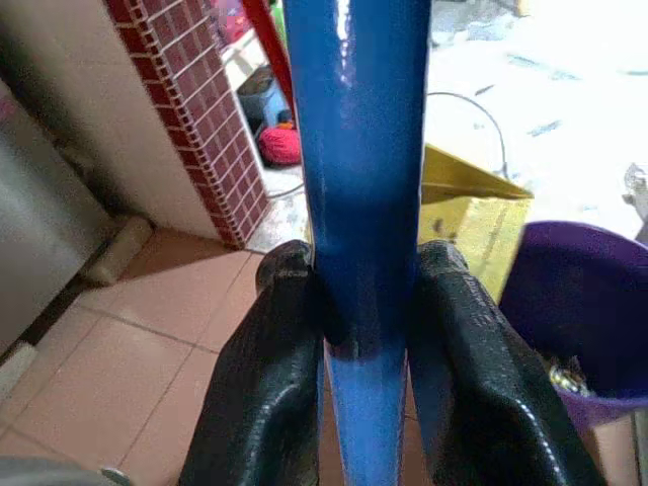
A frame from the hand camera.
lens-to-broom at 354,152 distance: 64 millimetres
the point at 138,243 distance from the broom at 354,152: 1229 millimetres
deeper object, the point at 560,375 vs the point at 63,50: the point at 63,50
